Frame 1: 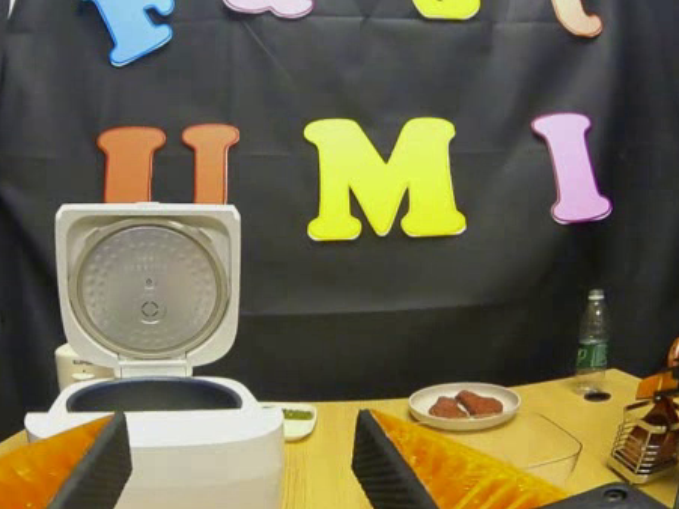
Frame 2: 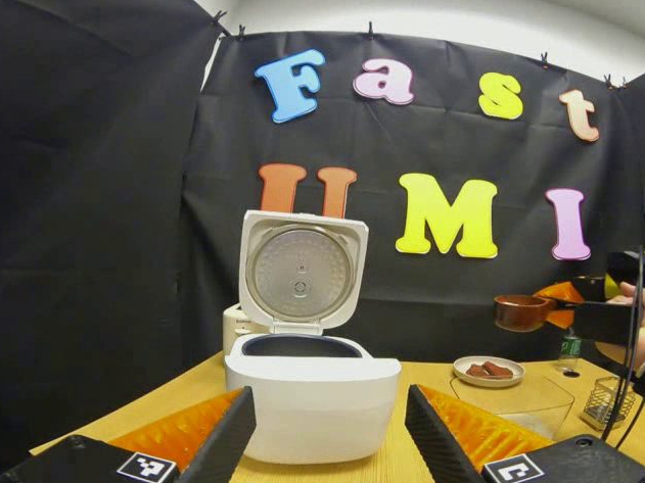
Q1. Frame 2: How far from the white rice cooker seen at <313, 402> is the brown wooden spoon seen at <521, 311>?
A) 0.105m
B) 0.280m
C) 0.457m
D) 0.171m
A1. B) 0.280m

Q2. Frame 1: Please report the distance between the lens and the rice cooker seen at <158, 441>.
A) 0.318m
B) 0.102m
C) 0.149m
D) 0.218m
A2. A) 0.318m

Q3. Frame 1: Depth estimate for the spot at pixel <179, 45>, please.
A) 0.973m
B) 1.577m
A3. A) 0.973m

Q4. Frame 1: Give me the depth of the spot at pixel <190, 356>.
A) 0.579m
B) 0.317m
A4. A) 0.579m

